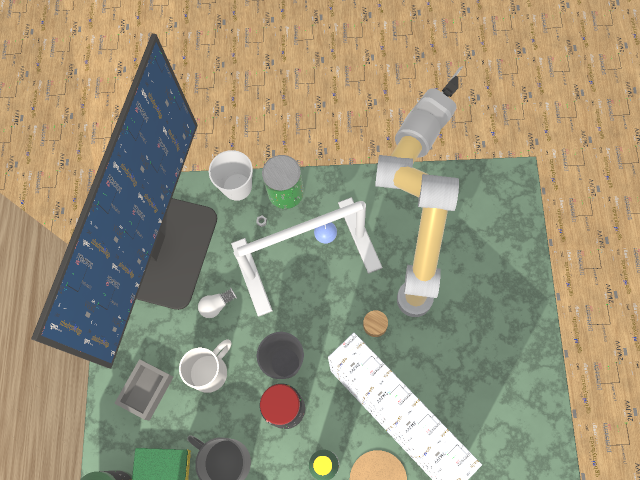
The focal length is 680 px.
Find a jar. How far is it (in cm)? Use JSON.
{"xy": [282, 406], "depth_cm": 115.5}
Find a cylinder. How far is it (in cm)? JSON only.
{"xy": [375, 323], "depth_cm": 128.9}
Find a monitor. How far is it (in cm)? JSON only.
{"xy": [131, 224], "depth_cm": 116.8}
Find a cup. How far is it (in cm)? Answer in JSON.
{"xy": [280, 355], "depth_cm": 130.0}
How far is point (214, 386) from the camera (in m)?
1.248
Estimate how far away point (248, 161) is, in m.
1.342
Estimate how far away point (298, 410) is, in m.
1.156
